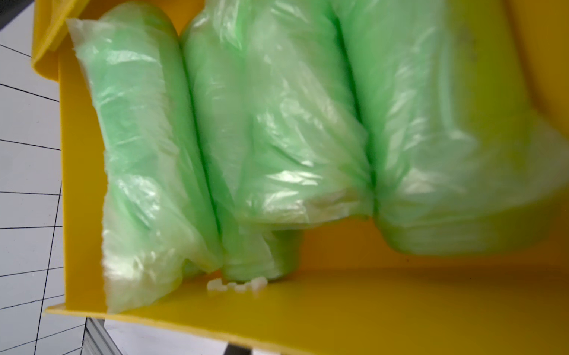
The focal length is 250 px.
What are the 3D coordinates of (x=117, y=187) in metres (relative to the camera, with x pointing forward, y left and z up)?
(0.094, 0.066, -0.004)

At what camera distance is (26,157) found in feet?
1.34

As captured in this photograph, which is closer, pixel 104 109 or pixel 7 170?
pixel 104 109

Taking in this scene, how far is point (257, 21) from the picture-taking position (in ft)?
0.27

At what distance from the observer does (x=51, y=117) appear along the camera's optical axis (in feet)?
1.41

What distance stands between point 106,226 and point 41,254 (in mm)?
545

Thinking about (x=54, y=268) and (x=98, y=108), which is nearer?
(x=98, y=108)

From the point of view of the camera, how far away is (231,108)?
0.313 ft

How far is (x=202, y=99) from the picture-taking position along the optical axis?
0.10 m

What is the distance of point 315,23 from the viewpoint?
77mm

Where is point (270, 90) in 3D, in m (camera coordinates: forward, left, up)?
(0.079, 0.005, 0.025)

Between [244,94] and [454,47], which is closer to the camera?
[454,47]

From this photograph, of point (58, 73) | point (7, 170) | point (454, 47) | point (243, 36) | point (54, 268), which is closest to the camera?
point (454, 47)

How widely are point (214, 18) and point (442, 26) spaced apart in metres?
0.08

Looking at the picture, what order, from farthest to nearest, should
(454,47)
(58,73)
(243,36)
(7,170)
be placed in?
1. (7,170)
2. (58,73)
3. (243,36)
4. (454,47)

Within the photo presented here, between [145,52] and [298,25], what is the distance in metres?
0.07

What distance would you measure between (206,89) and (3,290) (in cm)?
61.1

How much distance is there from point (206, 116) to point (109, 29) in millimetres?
53

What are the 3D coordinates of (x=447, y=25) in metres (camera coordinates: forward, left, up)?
(0.065, -0.039, 0.034)

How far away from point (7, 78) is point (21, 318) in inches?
16.17

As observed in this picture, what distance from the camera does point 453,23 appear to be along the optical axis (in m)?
0.07

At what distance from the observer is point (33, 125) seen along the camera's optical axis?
1.346 feet

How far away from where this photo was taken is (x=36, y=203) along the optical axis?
0.43 m
